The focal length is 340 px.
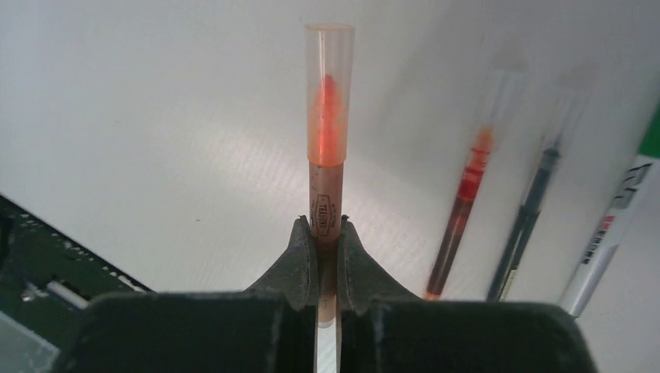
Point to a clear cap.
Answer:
[330, 47]

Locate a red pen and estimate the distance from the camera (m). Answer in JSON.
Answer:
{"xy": [325, 194], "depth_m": 0.113}

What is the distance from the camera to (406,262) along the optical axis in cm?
20.8

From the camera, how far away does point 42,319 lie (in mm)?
301

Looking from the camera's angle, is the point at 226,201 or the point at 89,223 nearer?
the point at 226,201

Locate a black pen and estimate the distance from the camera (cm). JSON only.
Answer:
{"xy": [529, 221], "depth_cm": 18.0}

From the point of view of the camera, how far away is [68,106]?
229 mm

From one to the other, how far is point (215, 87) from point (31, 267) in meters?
0.244

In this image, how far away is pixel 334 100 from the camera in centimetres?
10.3

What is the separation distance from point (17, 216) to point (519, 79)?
0.373m

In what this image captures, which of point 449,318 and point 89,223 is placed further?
point 89,223

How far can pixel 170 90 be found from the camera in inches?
8.18

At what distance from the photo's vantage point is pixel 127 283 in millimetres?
267

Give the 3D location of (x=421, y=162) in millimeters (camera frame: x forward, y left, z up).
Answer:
(187, -49, 14)

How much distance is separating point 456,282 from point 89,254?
279 mm

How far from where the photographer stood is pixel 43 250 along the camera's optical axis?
276mm

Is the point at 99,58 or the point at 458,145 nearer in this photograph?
the point at 458,145

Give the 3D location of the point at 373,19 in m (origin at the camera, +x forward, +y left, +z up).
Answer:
(0.170, -0.021, 0.085)

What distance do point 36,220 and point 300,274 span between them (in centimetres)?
29.7

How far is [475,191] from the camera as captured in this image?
18.1 cm
